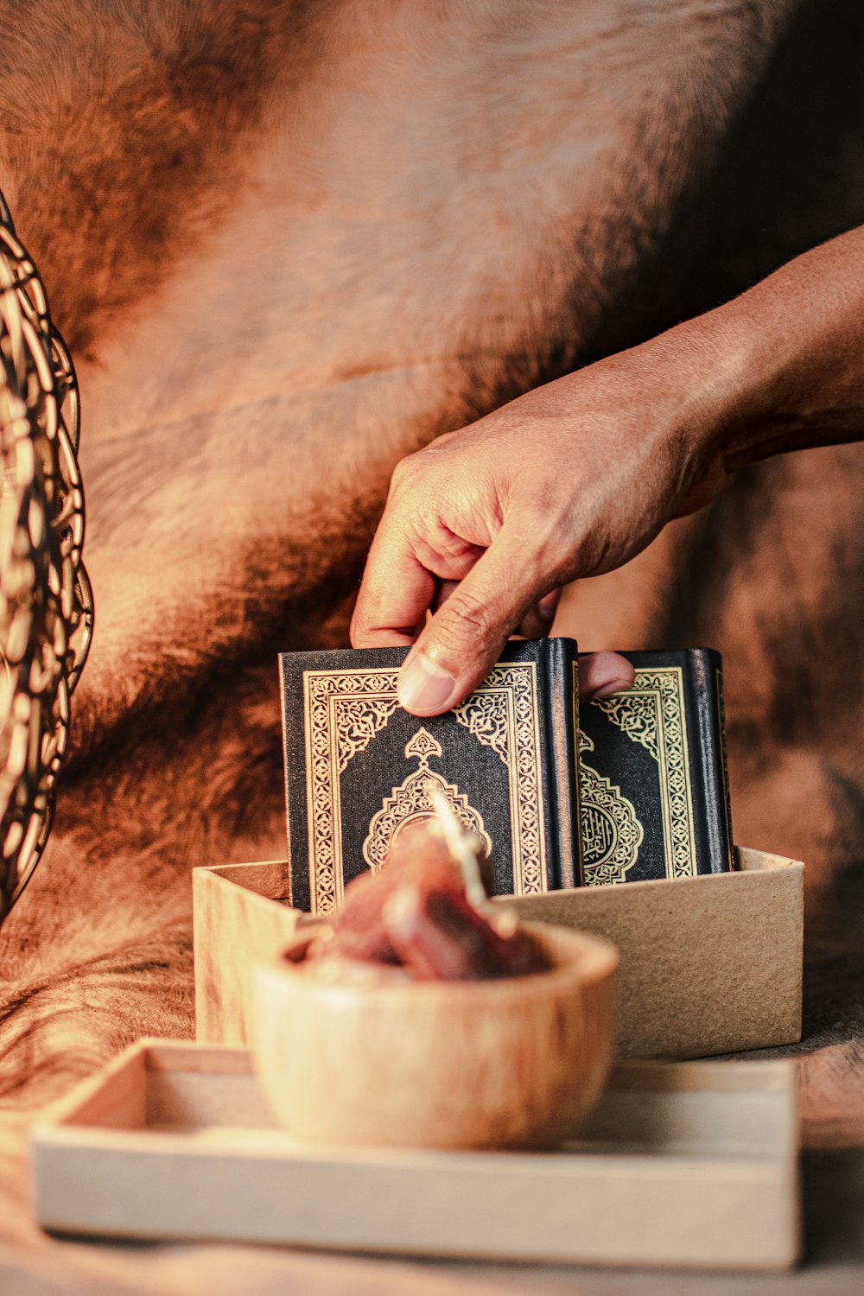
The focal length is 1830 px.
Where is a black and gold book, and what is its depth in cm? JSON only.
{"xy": [415, 753], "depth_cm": 67.7}
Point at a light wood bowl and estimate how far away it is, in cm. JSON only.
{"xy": [439, 1051], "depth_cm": 45.8}
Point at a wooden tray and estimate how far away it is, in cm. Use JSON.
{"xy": [431, 1202], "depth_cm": 46.8}
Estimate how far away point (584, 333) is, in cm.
96.1
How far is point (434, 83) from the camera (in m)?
0.960
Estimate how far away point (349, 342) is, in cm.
95.4
